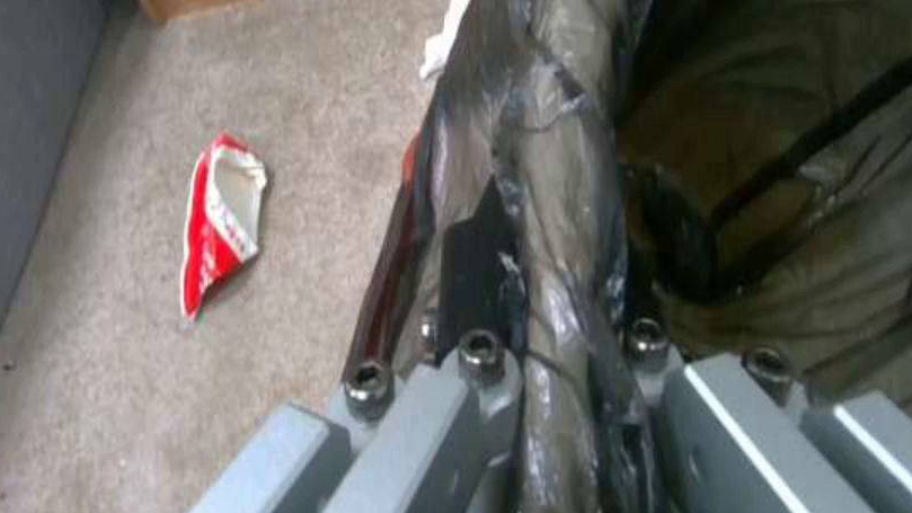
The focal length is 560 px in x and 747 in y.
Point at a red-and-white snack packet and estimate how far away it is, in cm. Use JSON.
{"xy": [230, 175], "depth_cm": 63.3}
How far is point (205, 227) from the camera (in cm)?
60.0
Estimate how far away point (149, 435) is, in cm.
56.6
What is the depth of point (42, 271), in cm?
70.0
